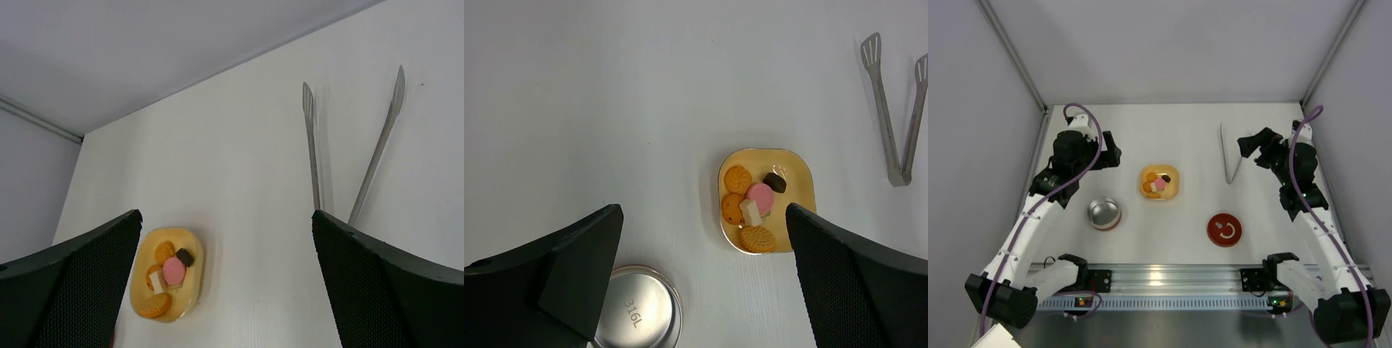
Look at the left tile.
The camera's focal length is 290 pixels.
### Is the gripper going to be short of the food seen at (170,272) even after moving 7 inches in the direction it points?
no

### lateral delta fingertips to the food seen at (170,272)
left by 3.9 inches

